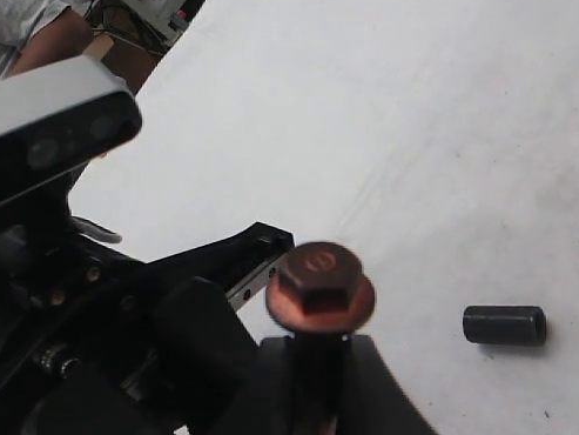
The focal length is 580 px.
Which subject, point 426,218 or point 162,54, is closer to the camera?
point 426,218

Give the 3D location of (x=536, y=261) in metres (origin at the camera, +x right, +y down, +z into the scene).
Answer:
(0.120, 0.021, 0.275)

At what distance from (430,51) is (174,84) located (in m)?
0.315

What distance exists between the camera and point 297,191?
41.2 cm

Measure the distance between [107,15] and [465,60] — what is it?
1.512 meters

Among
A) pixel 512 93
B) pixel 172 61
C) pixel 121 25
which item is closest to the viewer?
pixel 512 93

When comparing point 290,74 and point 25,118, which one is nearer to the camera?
point 25,118

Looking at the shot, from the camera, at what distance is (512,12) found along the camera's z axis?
35.0 cm

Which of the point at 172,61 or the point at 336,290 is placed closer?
the point at 336,290

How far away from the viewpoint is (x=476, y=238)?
301 millimetres

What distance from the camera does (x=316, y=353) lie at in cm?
10.3

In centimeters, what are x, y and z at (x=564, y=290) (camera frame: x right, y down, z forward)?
(12.6, 3.4, 26.1)

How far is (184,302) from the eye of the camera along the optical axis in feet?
0.498

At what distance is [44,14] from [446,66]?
948mm

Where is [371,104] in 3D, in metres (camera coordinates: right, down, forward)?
(0.058, -0.079, 0.399)

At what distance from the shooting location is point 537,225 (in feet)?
0.925

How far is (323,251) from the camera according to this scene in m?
0.106

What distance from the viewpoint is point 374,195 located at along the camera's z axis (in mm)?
361

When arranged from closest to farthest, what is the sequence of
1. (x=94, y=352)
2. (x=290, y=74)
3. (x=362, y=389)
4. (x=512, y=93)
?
1. (x=362, y=389)
2. (x=94, y=352)
3. (x=512, y=93)
4. (x=290, y=74)

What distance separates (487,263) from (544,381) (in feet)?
0.209

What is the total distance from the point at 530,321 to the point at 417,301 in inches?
2.74

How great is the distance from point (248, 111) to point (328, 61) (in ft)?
0.281

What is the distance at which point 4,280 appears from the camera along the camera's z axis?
0.545 ft
